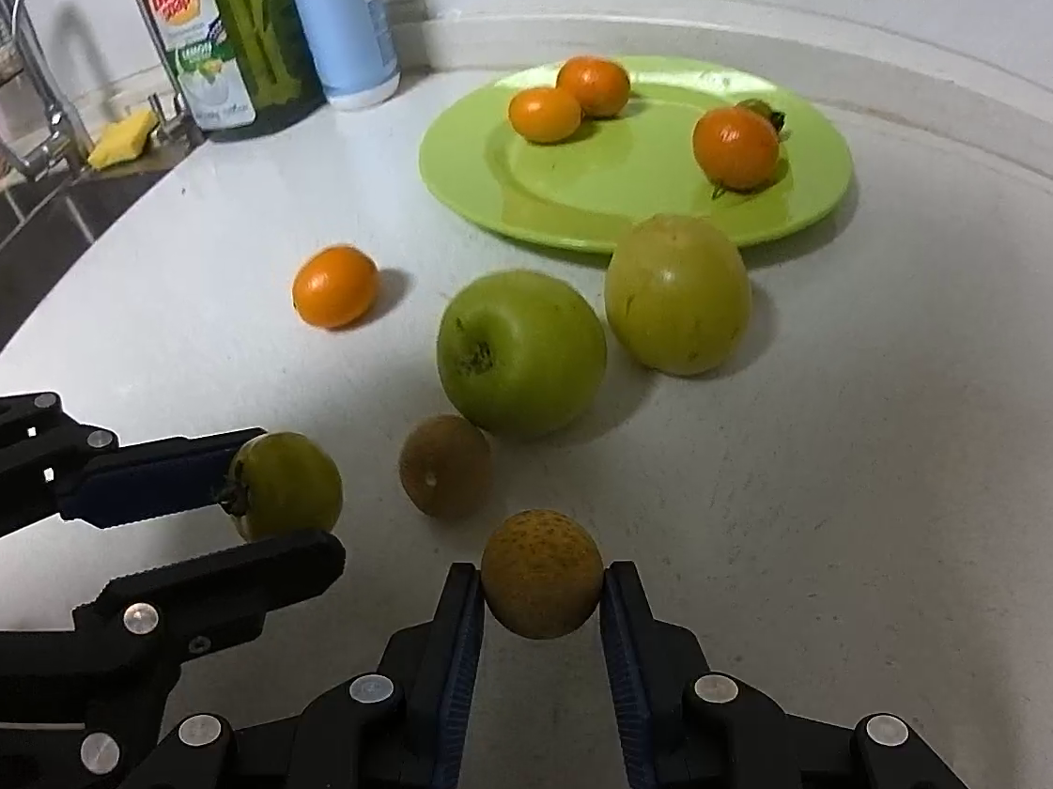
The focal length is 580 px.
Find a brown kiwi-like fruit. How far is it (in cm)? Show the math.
Position in the image: (444, 462)
Edges: (445, 414), (445, 520)
Span in pixels = 520 - 414 = 106 px
Real span: about 3.0 cm
Depth = focal length * real span / span in pixels = 580 * 3.0 / 106 = 16.4 cm
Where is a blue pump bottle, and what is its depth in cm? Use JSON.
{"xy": [342, 22], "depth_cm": 31.1}
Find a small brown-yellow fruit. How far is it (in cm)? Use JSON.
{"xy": [541, 574], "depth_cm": 11.0}
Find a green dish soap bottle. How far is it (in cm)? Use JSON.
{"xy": [222, 3], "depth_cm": 27.8}
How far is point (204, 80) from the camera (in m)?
0.331
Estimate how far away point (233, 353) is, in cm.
22.8
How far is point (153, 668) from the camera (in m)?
0.077
